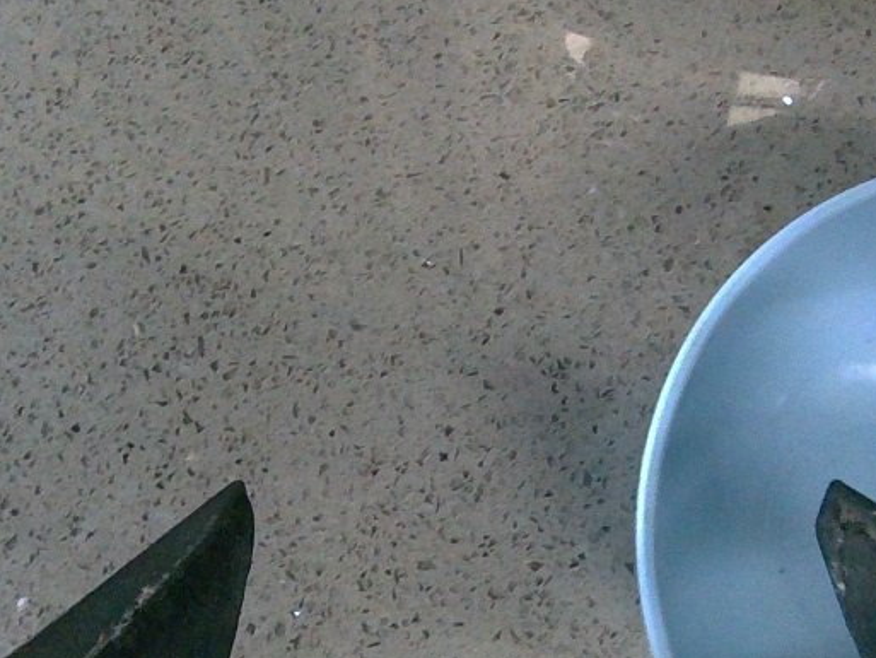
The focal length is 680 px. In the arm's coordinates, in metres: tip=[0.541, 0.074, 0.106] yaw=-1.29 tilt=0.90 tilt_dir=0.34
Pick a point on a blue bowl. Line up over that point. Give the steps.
Blue bowl: pixel (847, 359)
Spot straight below the gripper: (515, 551)
Offset right in the picture: about 0.077 m
Offset up in the picture: about 0.041 m
Picture right, in the arm's axes = (cos(yaw), sin(yaw)) = (cos(-1.29), sin(-1.29)) = (0.277, -0.961)
Picture up, in the arm's axes = (-sin(yaw), cos(yaw)) = (0.961, 0.277)
Move = offset right * picture right + offset up * picture up = 0.077 * (0.277, -0.961) + 0.041 * (0.961, 0.277) = (0.061, -0.063) m
Goal = tip + move = (0.541, 0.074) + (0.061, -0.063) = (0.602, 0.011) m
Length of the move = sqrt(0.061^2 + (-0.063)^2) = 0.088 m
Lined up before the move (within 0.02 m)? 0.088 >= 0.02, so no
